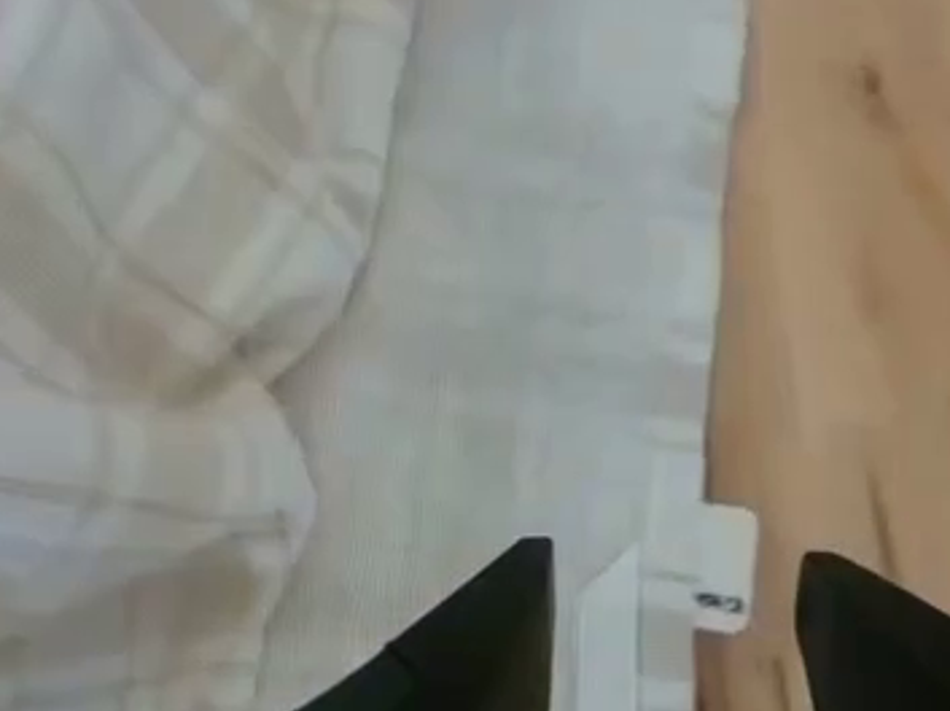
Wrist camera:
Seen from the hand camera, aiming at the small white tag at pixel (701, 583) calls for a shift down.
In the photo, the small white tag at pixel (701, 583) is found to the right of the gripper.
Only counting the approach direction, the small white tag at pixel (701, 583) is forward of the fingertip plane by 5.1 in.
